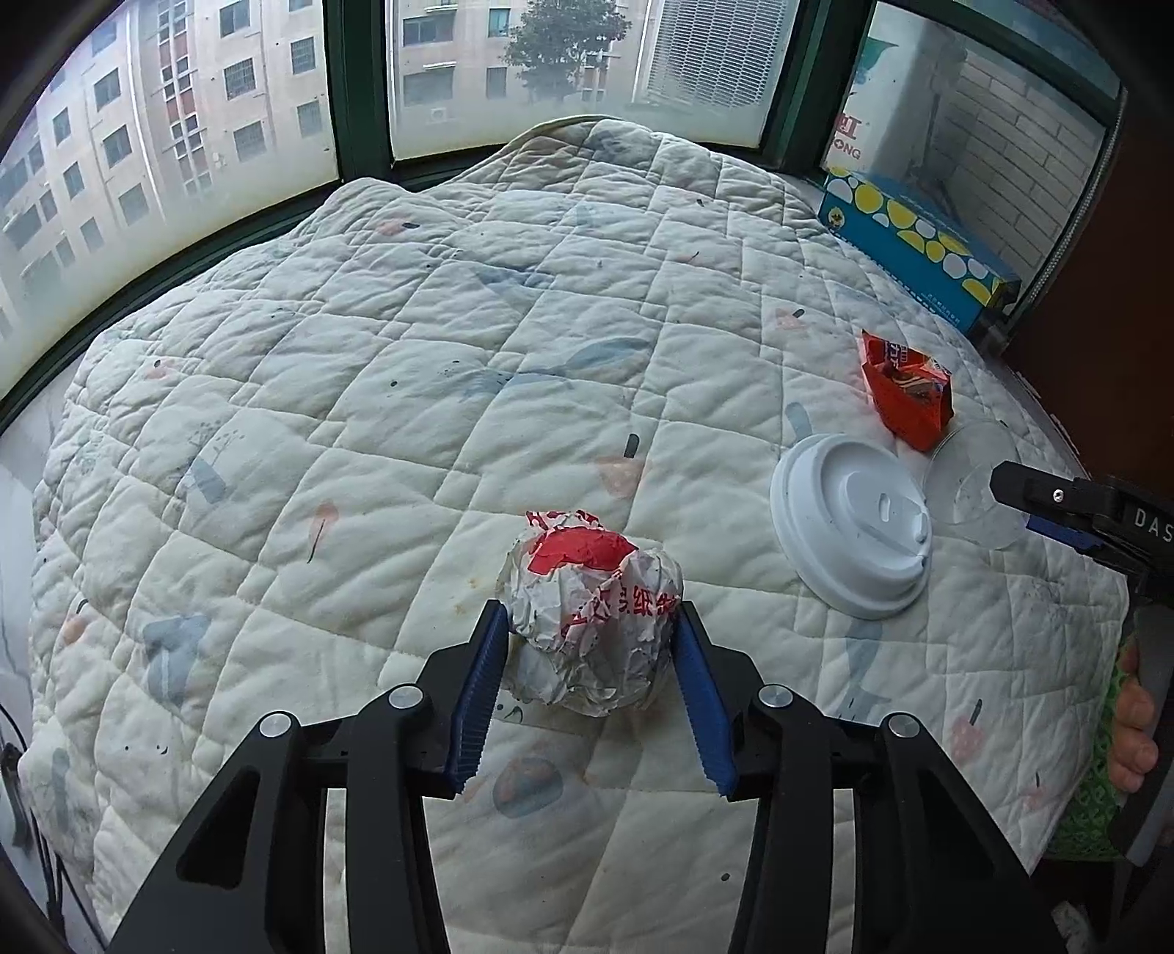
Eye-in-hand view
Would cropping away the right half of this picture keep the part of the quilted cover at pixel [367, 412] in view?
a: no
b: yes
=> b
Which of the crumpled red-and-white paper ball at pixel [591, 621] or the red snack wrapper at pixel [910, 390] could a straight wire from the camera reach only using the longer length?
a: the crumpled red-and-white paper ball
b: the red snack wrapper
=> b
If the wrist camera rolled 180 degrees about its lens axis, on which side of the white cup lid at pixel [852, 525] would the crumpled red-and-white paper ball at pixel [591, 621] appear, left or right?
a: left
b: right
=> b
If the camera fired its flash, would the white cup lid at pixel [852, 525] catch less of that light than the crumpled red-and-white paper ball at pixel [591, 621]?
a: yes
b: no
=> a
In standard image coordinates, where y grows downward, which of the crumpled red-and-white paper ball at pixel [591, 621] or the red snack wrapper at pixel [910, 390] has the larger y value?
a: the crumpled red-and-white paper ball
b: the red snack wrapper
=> a
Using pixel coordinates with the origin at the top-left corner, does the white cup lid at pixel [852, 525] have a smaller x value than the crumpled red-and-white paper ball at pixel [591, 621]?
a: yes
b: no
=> b
